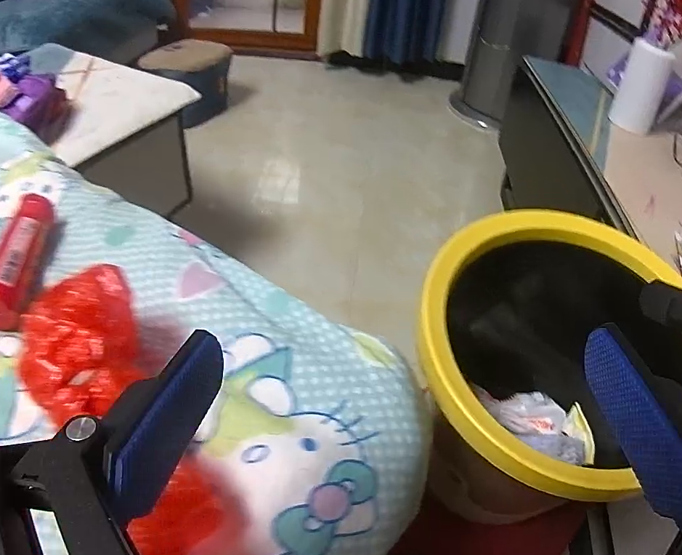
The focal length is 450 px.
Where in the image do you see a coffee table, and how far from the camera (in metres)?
(131, 108), 0.694 metres

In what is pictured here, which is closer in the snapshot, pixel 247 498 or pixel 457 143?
pixel 247 498

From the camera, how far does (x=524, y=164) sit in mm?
1002

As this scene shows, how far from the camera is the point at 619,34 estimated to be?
113.9 centimetres

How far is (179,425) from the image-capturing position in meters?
0.092

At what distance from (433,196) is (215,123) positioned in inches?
32.45

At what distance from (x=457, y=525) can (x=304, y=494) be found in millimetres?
353

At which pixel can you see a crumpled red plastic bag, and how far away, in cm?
[80,334], 16.4 cm

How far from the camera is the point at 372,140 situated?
1496 mm

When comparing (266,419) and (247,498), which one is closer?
(247,498)

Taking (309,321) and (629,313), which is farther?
(629,313)

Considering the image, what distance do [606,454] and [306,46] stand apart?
6.990 ft

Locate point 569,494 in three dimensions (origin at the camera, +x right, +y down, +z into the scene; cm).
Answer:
(13.2, 13.8, 22.4)

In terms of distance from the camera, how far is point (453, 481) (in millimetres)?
383

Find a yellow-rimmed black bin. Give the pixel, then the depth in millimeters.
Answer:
(443,305), 319 millimeters

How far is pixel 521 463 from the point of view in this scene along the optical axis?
23.2 cm

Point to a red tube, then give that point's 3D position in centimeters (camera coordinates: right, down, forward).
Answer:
[14,261], at (-19.5, -0.1, 21.5)

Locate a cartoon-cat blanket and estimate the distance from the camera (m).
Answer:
(283, 406), 0.200 m

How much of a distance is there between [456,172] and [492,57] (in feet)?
1.725

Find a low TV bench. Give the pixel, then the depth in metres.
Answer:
(654, 166), 0.660 metres

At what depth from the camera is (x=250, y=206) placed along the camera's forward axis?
120.2 centimetres

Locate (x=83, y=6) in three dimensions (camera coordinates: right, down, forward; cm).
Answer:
(-102.8, -96.1, 126.7)

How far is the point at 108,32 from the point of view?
144.8 centimetres
